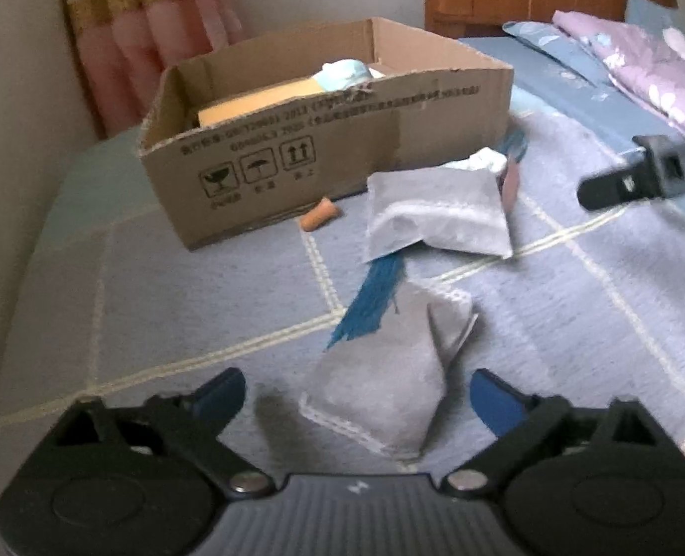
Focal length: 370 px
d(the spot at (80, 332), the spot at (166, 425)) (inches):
7.2
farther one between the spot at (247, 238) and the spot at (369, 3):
spot at (369, 3)
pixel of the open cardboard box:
(313, 150)
